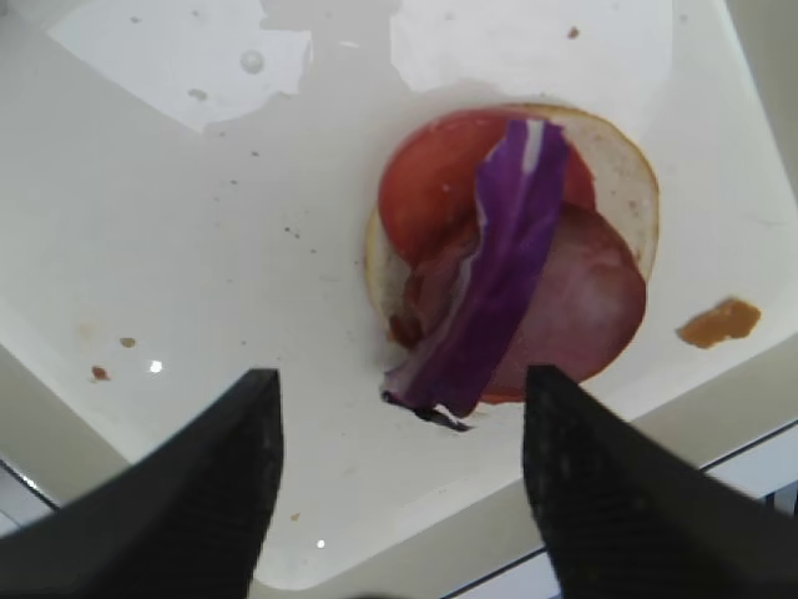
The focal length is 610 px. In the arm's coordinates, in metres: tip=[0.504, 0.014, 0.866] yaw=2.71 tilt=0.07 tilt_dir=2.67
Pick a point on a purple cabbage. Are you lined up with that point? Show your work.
Purple cabbage: at (447, 371)
Where the gripper would land: (386, 295)
Offset right in the image: about 0.015 m
Offset up in the image: about -0.016 m
Image right, in the arm's axes = (cos(yaw), sin(yaw)) = (cos(2.71), sin(2.71)) = (-0.908, 0.418)
Image up, in the arm's axes = (-sin(yaw), cos(yaw)) = (-0.418, -0.908)
Move = offset right * image right + offset up * image up = 0.015 * (-0.908, 0.418) + (-0.016) * (-0.418, -0.908) = (-0.007, 0.021) m
New position = tip + move = (0.504, 0.014) + (-0.007, 0.021) = (0.497, 0.035) m
Distance to move = sqrt((-0.007)^2 + 0.021^2) = 0.022 m
Lined up (within 0.02 m)? 0.022 >= 0.02, so no
